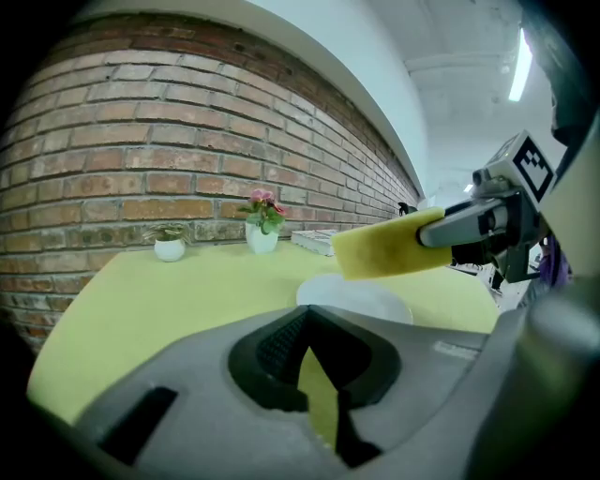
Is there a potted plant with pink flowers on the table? Yes, a plant with pink flowers stands in a white pot on the table.
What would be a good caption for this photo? A robot gripper holds a yellow sponge near a white plate on a table beside a brick wall.
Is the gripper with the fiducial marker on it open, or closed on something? Closed on a yellow sponge.
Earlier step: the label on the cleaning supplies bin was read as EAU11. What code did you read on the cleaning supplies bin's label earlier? The label on the cleaning supplies bin read EAU11.
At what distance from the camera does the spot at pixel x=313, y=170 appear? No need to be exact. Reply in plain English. Judging by eye, the spot at pixel x=313, y=170 is 0.51 m from the camera.
